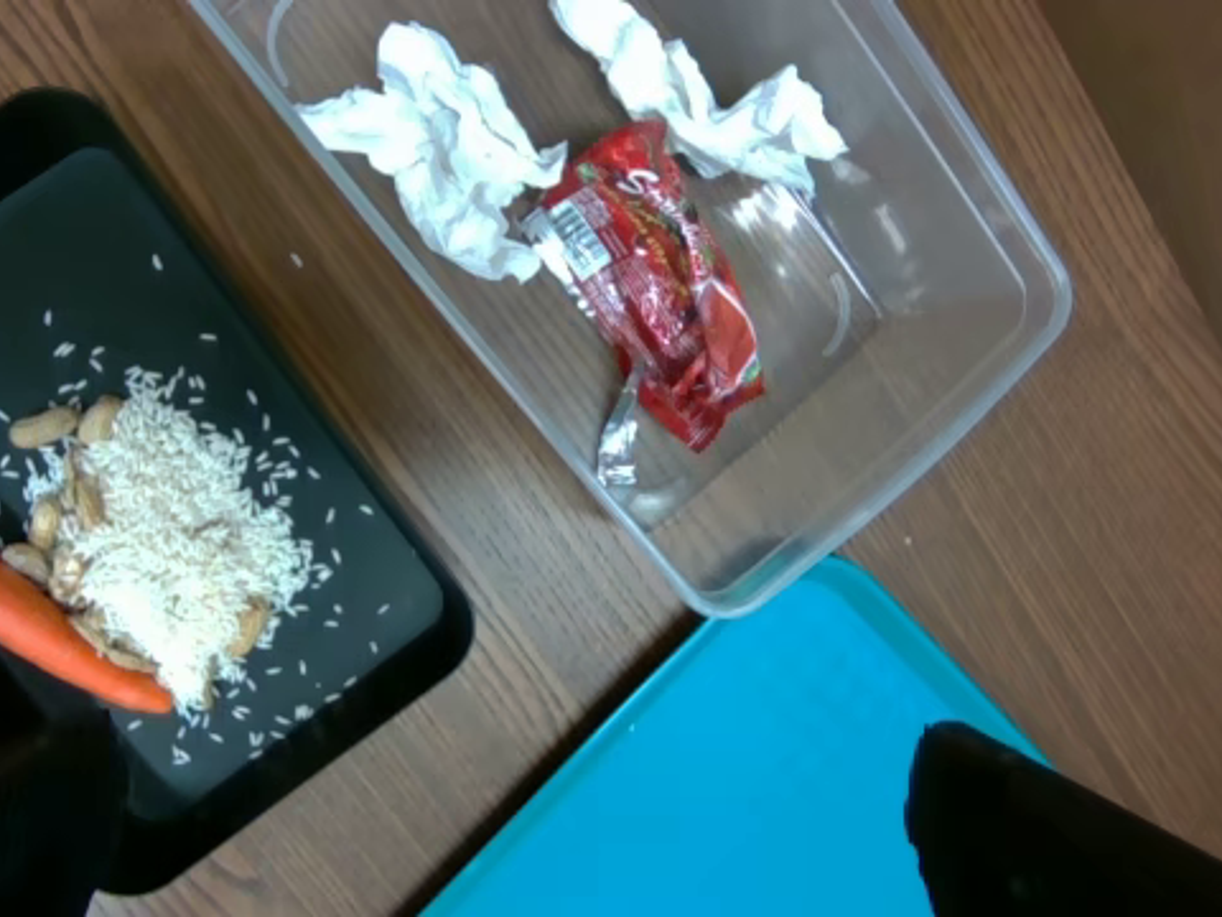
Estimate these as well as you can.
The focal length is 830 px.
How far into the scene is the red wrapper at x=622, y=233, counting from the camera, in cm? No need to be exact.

34 centimetres

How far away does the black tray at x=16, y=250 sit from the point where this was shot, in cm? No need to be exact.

33 centimetres

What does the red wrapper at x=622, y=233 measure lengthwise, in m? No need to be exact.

0.12 metres

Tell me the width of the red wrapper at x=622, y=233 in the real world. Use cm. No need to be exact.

6 centimetres

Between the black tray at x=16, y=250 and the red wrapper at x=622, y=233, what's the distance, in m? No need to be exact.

0.25 metres

